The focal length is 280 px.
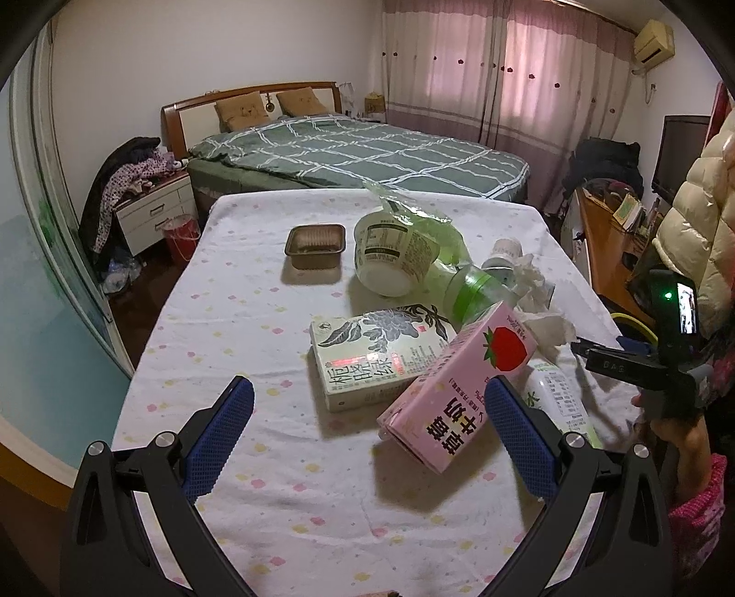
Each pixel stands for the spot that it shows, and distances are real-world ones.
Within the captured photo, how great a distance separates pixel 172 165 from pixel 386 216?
6.617 feet

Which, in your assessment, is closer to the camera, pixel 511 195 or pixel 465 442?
pixel 465 442

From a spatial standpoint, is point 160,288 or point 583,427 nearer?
point 583,427

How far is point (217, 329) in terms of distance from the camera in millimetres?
260

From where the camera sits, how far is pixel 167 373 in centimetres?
21.6

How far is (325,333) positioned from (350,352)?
0.091 feet

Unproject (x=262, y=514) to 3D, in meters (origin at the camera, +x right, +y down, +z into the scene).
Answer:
(-0.070, 0.145, 0.144)

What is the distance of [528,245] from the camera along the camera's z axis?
410 millimetres

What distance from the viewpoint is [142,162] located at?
1220 mm

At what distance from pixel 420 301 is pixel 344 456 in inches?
7.18

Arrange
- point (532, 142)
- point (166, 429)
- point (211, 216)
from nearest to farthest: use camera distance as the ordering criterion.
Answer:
point (166, 429)
point (211, 216)
point (532, 142)

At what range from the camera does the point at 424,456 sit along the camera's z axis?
0.15 meters

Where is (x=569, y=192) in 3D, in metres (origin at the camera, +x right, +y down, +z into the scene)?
(1.757, -0.946, 1.810)

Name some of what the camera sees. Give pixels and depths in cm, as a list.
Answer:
- green tea box [372,353]: 21.4 cm
- green plastic bottle [473,289]: 25.4 cm
- cloth-covered table [239,330]: 26.2 cm
- bed [358,156]: 140.4 cm
- pink strawberry carton [455,395]: 16.4 cm
- brown tray [314,243]: 36.6 cm

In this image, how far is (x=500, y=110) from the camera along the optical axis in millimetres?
2204

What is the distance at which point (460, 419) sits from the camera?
16.0 cm

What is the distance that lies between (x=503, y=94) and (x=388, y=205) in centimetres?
311.5

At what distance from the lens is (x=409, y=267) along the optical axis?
260 mm
